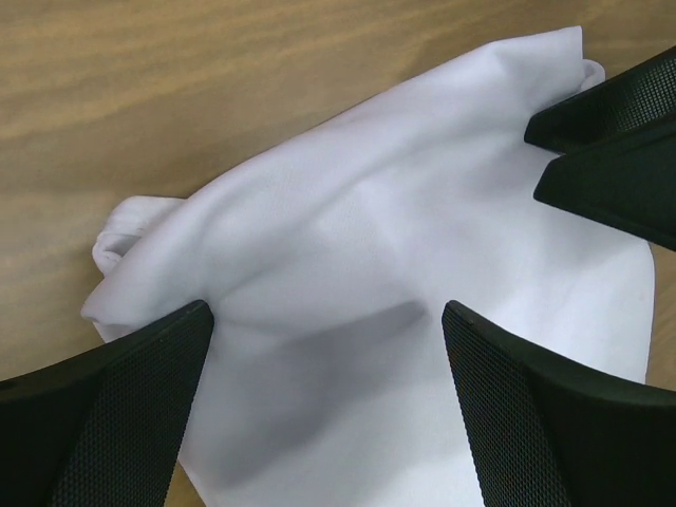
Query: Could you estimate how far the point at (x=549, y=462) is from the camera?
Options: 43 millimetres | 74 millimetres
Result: 74 millimetres
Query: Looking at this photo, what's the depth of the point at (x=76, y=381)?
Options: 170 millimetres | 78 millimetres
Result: 78 millimetres
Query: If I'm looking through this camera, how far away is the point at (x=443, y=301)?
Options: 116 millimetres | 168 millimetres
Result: 168 millimetres
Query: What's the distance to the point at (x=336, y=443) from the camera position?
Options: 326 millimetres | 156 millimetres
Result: 156 millimetres
